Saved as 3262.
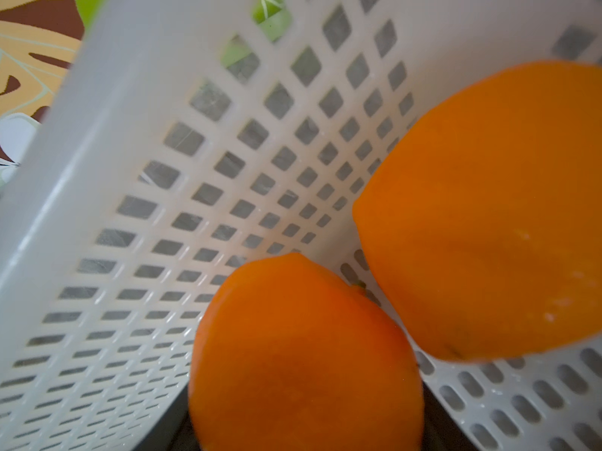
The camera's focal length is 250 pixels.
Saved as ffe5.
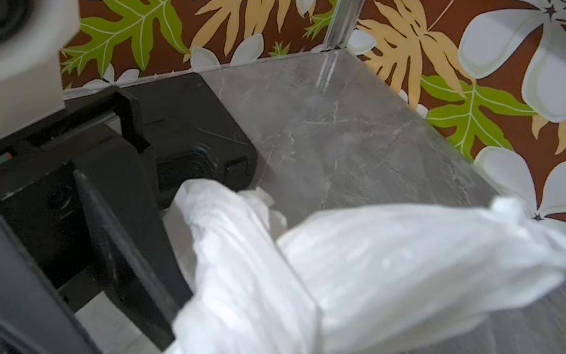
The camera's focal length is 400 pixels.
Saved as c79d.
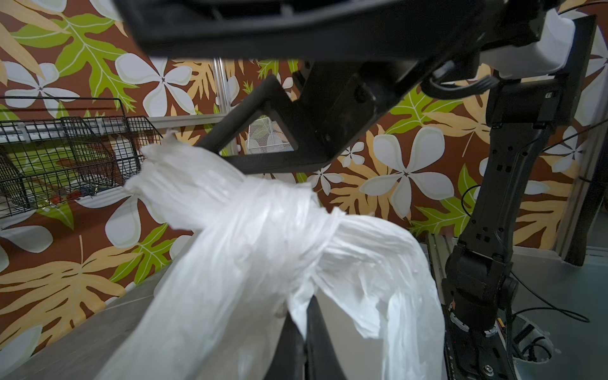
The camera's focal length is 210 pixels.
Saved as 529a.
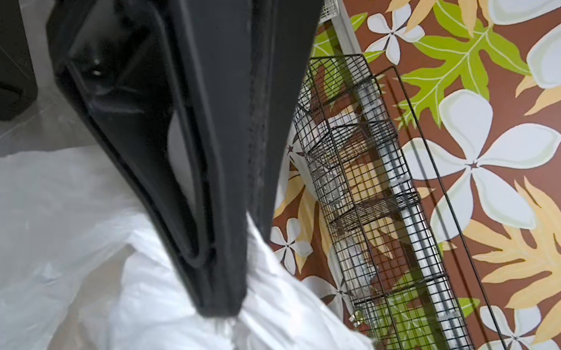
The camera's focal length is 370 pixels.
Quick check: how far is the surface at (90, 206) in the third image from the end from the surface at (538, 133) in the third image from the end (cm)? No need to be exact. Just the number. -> 69
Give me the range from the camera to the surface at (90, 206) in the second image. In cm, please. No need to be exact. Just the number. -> 12
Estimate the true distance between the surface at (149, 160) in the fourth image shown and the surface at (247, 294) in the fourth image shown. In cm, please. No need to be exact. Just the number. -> 4
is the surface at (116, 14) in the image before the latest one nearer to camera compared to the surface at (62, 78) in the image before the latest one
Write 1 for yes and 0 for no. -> 0
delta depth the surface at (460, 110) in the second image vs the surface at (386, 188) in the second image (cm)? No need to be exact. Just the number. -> 12
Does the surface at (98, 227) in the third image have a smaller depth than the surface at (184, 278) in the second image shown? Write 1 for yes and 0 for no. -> 0
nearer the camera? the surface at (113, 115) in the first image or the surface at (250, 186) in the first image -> surface at (113, 115) in the first image
